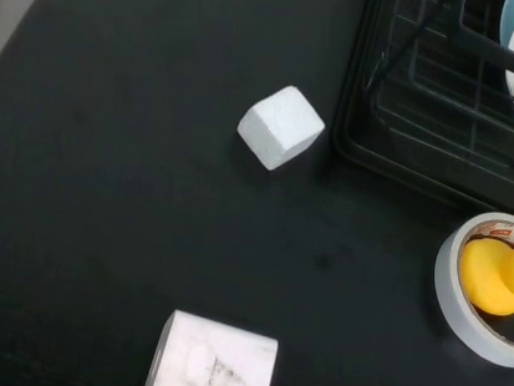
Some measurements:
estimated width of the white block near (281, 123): 45 mm
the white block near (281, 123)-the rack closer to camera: the white block
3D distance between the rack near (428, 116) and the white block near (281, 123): 124 mm
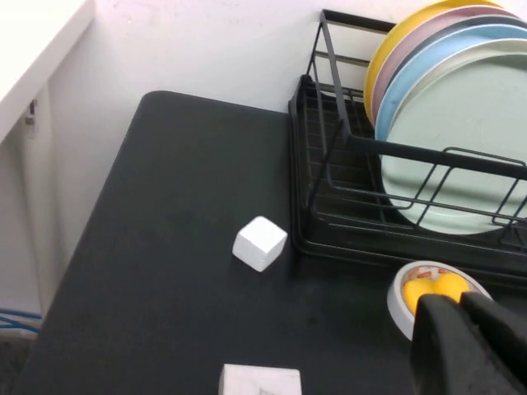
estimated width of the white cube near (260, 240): 43 mm
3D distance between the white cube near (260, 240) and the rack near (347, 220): 92 mm
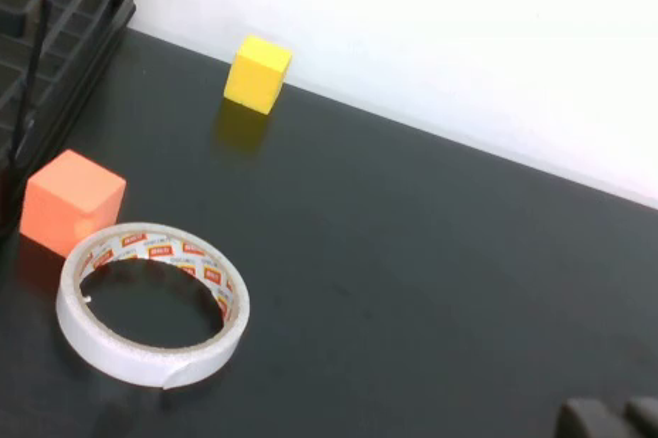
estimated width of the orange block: 48 mm
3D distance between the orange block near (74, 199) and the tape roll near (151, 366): 97 mm
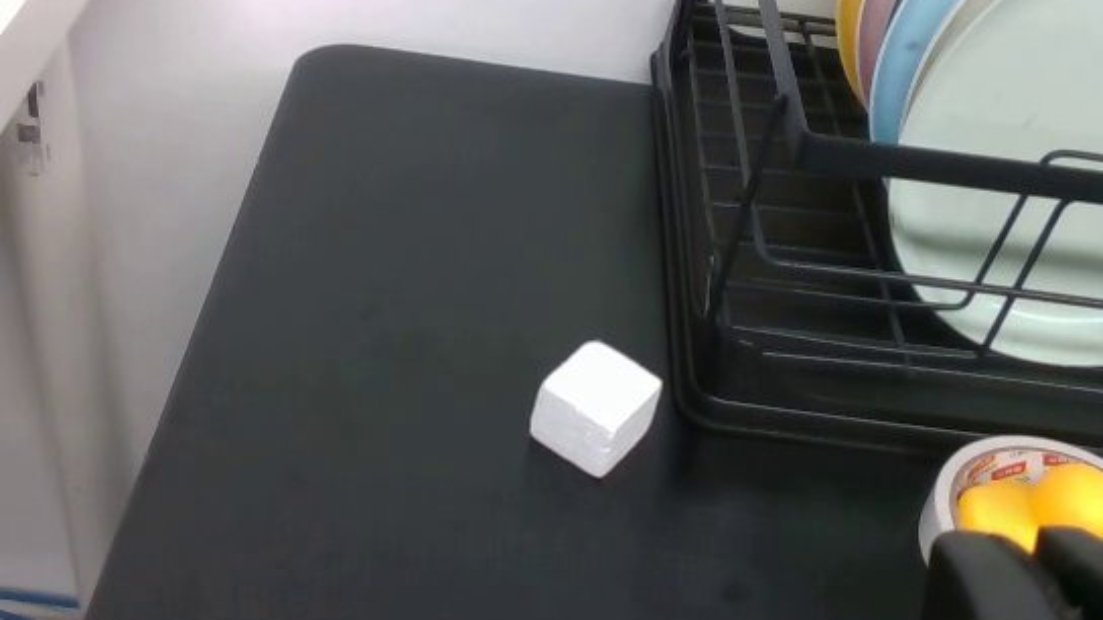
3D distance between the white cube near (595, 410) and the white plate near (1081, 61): 246 mm
